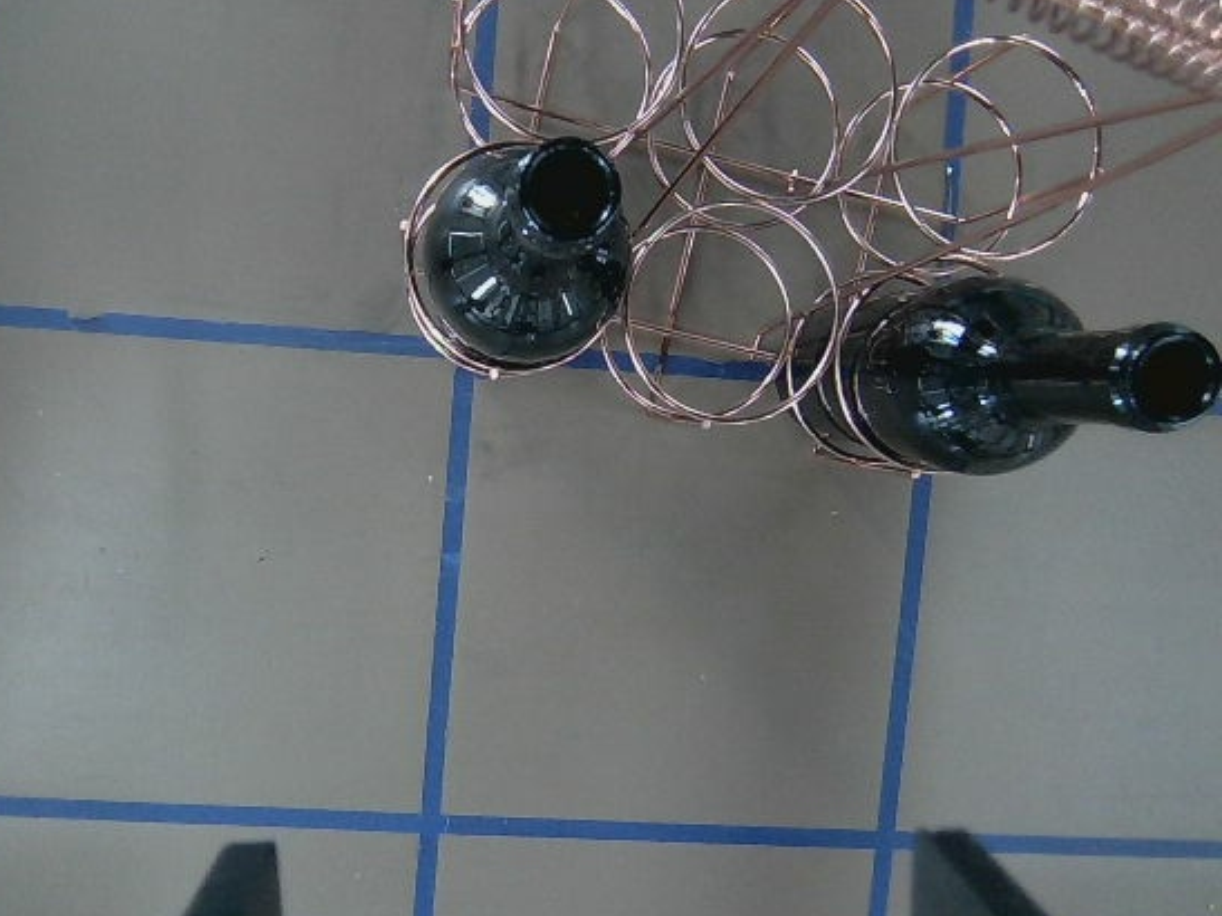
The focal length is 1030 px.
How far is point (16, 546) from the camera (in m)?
0.499
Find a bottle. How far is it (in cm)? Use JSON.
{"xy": [970, 376], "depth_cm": 34.8}
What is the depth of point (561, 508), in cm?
51.8
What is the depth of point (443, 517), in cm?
51.4
